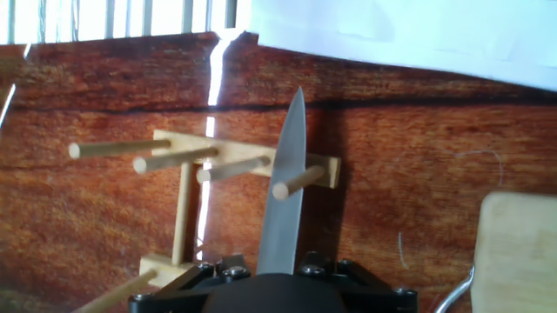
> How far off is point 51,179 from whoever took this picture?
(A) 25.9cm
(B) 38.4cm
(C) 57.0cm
(B)
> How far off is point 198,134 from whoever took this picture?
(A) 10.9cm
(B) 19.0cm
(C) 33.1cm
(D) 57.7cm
(C)
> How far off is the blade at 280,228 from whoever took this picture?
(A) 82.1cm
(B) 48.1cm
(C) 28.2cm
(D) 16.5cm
(C)
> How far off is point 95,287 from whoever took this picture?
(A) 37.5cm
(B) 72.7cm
(A)
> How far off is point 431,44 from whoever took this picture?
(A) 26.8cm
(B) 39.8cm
(A)
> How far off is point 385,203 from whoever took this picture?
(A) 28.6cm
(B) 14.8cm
(A)
